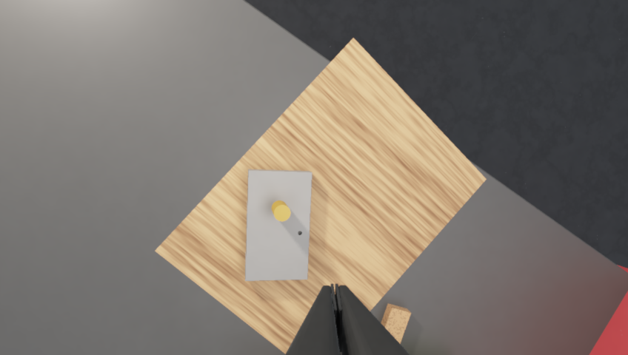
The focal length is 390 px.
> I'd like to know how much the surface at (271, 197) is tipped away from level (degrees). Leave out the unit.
0
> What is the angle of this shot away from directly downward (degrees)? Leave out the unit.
12
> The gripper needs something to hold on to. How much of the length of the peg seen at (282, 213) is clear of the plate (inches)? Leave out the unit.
1.3
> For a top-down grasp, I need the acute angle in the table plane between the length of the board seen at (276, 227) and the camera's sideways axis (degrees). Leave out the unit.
87
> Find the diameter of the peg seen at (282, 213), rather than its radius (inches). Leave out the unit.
0.7
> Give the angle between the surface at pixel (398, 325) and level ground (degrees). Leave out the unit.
0
